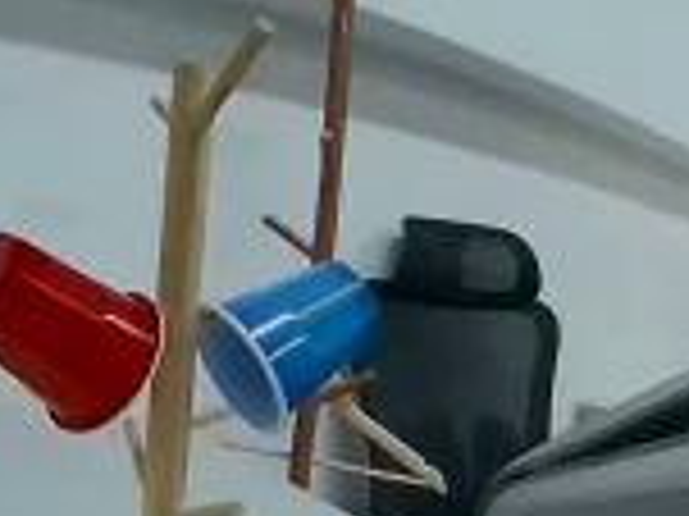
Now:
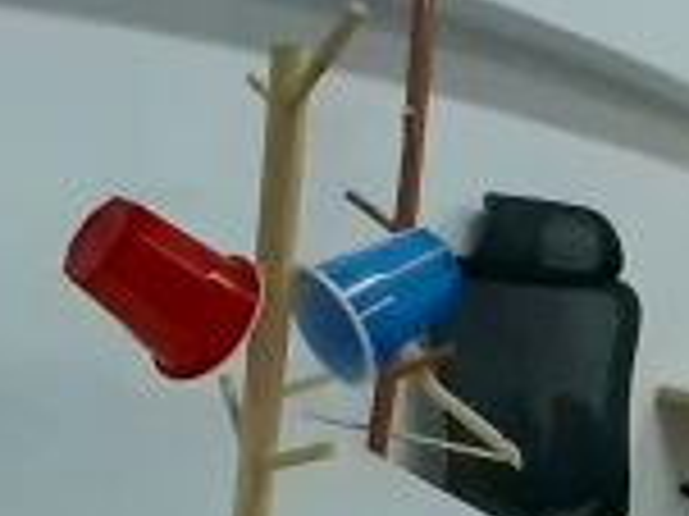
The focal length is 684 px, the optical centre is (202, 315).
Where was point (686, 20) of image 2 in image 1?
[600, 45]
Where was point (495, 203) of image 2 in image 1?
[413, 226]
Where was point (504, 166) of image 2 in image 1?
[422, 189]
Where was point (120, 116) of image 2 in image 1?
[22, 142]
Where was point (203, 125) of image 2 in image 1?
[117, 149]
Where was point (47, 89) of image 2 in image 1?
out of view
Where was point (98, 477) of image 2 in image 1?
out of view
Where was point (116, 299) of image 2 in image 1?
out of view
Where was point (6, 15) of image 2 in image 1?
out of view
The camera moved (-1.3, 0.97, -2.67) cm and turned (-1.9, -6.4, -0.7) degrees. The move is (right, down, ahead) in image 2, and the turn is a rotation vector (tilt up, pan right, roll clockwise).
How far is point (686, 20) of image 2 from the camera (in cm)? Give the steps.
In image 1: (600, 45)
Lens distortion: too large to triangulate
Depth ≈ 138.0 cm
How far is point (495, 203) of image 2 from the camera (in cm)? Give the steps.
In image 1: (413, 226)
Lens distortion: too large to triangulate
Depth ≈ 131.9 cm
